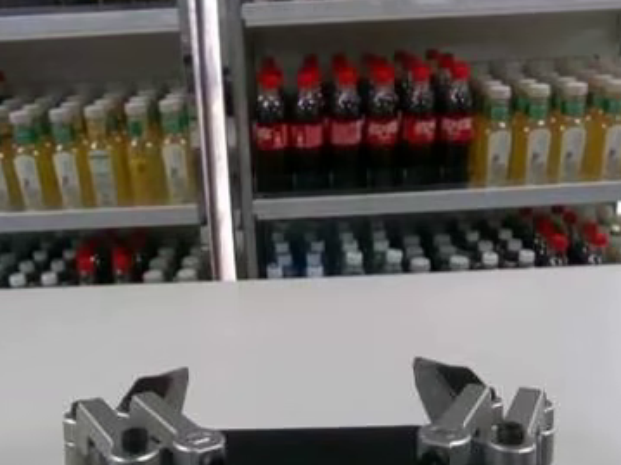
Seen from the camera, the spot at (70, 161) lies at a depth of 1.10 m.
From the camera's viewpoint, the closer of the spot at (211, 54) and the spot at (90, 173) is the spot at (211, 54).
Of the spot at (616, 168) and the spot at (414, 45), the one farther from the camera is the spot at (414, 45).
The spot at (480, 108) lies at roughly 1.14 m from the camera.
From the viewpoint of this photo, the spot at (40, 26) is 1.02 m away.
A straight line from the spot at (616, 168) to the spot at (90, 173) would be 1.03 m long.
